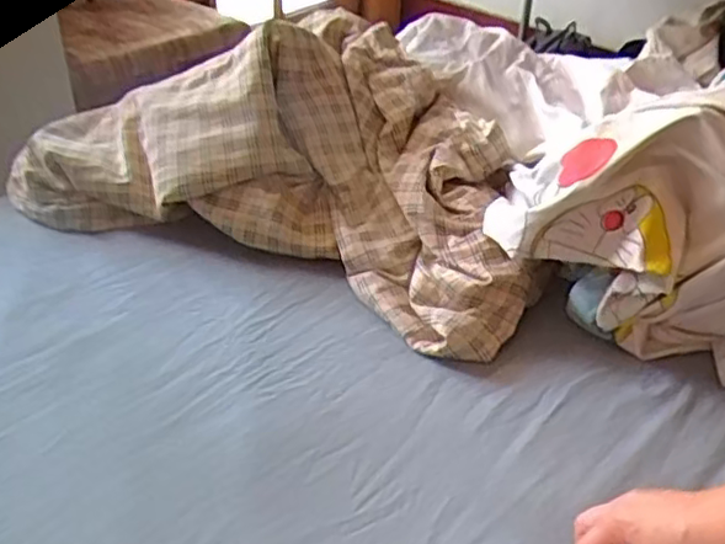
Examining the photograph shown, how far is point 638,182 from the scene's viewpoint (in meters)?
0.644

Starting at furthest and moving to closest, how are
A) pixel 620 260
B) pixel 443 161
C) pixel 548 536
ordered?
1. pixel 443 161
2. pixel 620 260
3. pixel 548 536

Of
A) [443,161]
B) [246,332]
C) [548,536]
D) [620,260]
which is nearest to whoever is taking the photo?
[548,536]

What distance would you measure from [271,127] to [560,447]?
43.6cm

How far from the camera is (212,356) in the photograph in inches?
27.26

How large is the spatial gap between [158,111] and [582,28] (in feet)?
6.727

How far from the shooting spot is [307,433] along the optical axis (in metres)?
0.628

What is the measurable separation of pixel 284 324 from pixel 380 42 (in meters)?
0.393

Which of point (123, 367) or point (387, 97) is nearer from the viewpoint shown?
point (123, 367)

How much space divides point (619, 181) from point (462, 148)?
0.754 ft

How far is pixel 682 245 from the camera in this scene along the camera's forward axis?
2.125ft

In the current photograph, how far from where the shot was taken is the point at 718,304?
678 millimetres

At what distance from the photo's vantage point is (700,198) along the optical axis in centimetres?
64.1

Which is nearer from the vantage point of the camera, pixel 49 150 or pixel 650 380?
pixel 650 380

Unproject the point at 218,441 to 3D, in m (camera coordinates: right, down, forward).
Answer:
(-0.121, 0.142, 0.620)

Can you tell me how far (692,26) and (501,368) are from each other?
1.593 m

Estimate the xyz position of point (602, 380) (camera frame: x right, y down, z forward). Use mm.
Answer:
(226, 103, 700)

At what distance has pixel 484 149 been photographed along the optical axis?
83.4cm

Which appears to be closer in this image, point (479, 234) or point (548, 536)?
point (548, 536)

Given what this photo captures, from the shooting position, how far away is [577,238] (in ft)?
2.209

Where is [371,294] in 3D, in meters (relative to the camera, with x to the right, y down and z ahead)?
(0.009, 0.023, 0.754)

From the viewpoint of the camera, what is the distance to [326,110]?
33.17 inches

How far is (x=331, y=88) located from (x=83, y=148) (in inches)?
11.61
